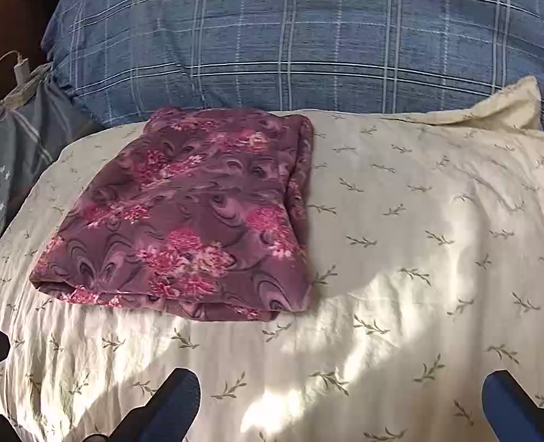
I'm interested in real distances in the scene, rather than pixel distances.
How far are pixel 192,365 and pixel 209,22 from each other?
About 19.5 inches apart.
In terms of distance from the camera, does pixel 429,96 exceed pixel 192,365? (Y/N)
Y.
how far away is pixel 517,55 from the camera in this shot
Maybe 13.2 inches.
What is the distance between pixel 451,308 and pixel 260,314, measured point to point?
I'd say 5.3 inches.
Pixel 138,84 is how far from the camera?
Roughly 21.4 inches.
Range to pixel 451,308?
The camera is 8.1 inches from pixel 451,308.
